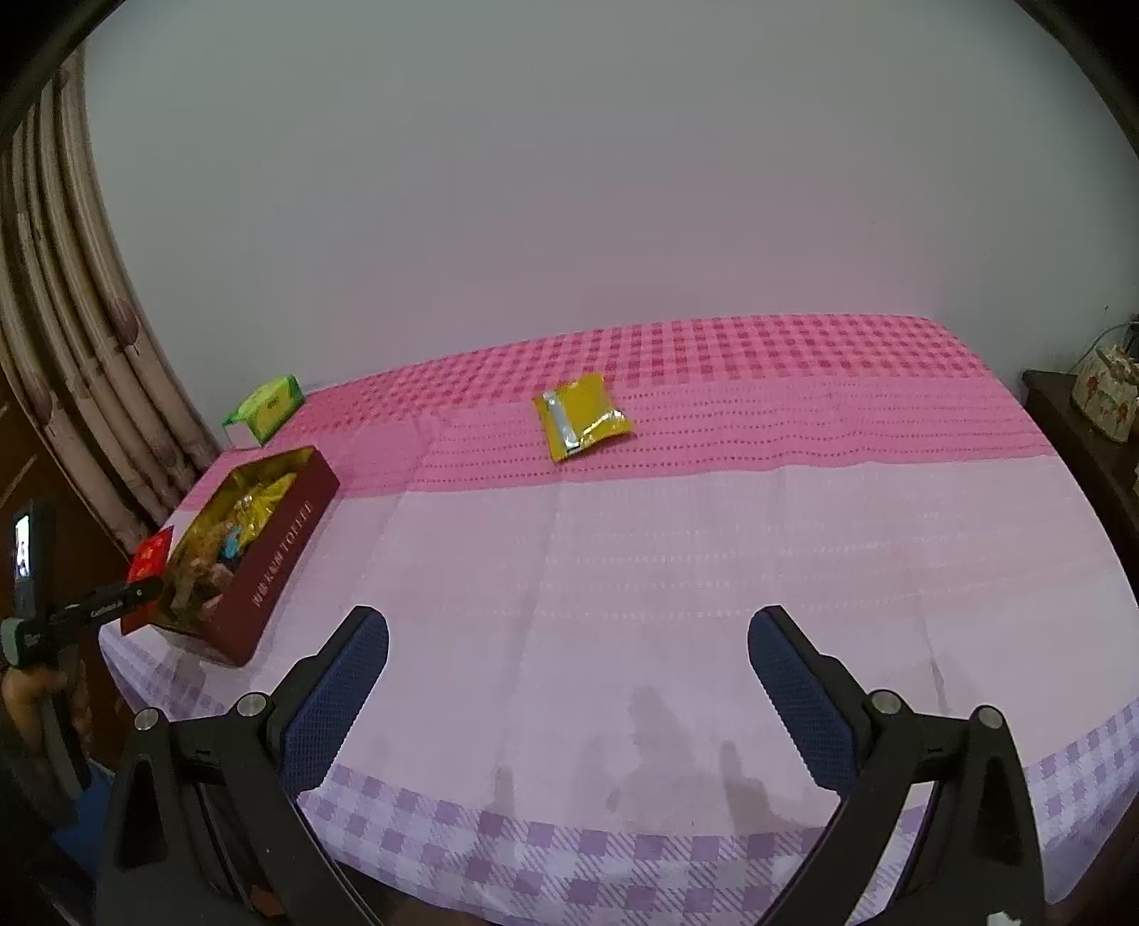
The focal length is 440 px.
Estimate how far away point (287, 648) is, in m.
0.28
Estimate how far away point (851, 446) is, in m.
0.29
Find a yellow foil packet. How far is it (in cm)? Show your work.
Location: (579, 416)
Edges: (544, 429), (611, 401)
Size in pixels = √((611 - 544)² + (429 - 401)²) = 73 px
Physical size ≈ 6.5 cm
Distance from the camera = focal length × physical size / size in pixels = 440 × 6.5 / 73 = 39.2 cm
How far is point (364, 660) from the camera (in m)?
0.09
